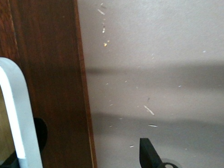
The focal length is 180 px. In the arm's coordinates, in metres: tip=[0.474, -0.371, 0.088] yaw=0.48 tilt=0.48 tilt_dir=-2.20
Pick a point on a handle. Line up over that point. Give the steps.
Handle: pixel (19, 117)
Spot straight below the gripper: (121, 103)
Gap right in the image ≈ -0.017 m
Gap up in the image ≈ 0.052 m (as if seen from straight overhead; perspective puts the point's pixel below the landing spot)
Image right, in the arm's axes = (cos(yaw), sin(yaw)) = (cos(0.48), sin(0.48)) = (0.887, 0.462)
Image up, in the arm's axes = (-sin(yaw), cos(yaw)) = (-0.462, 0.887)
Move = gap right · image right + gap up · image up = -0.017 · (0.887, 0.462) + 0.052 · (-0.462, 0.887) = (-0.039, 0.038) m
New position = tip + move = (0.474, -0.371) + (-0.039, 0.038) = (0.435, -0.333) m
Length of the move = √((-0.039)² + 0.038²) = 0.054 m
Lined up before the move (within 0.02 m)? 0.054 ≥ 0.02, so no
